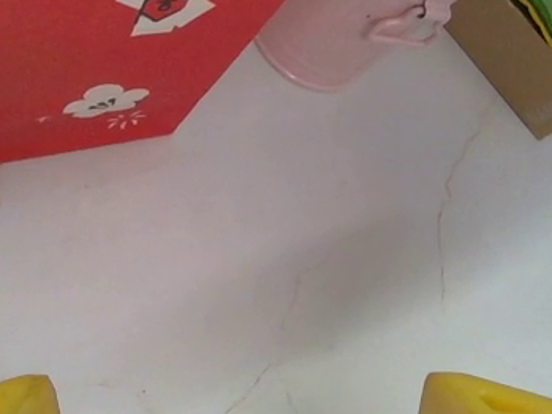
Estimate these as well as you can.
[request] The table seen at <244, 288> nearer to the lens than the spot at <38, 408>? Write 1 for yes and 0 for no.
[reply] 0
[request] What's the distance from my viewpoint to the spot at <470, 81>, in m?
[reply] 0.475
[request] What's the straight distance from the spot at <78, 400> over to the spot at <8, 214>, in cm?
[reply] 9.1
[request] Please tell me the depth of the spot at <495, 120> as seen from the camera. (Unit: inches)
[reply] 18.7
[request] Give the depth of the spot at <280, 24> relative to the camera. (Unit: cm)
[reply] 36.3
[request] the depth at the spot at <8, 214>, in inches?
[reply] 11.2
